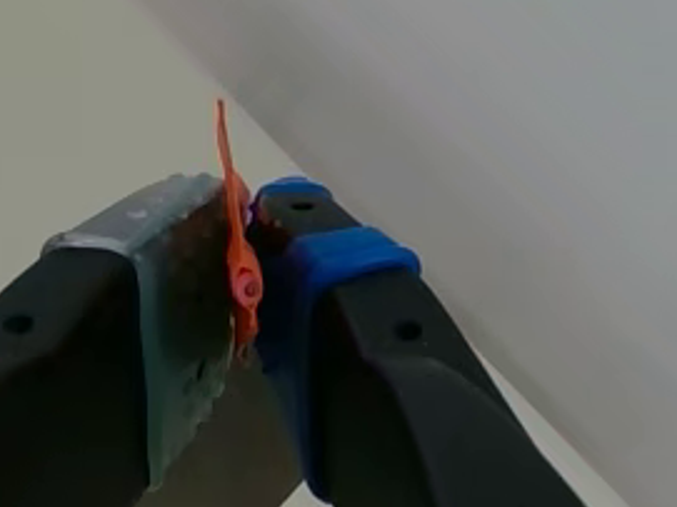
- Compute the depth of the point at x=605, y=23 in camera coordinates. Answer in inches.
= 23.9
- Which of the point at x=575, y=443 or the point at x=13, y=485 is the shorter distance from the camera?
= point at x=13, y=485
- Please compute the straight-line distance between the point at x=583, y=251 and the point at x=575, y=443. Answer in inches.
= 6.3
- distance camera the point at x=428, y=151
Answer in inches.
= 28.3
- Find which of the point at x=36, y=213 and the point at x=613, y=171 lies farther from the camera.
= point at x=613, y=171
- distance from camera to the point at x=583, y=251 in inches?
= 26.8
